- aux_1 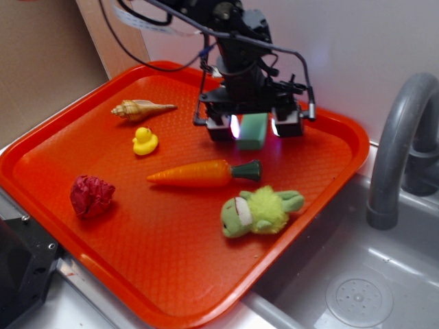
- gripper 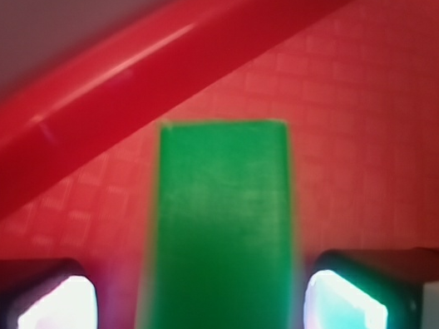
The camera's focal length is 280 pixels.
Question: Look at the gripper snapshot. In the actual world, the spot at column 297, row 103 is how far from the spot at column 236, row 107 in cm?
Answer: 2.1 cm

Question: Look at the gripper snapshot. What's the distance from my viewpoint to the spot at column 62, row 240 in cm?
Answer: 8.4 cm

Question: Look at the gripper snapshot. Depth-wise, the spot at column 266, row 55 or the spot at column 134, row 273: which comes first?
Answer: The spot at column 134, row 273

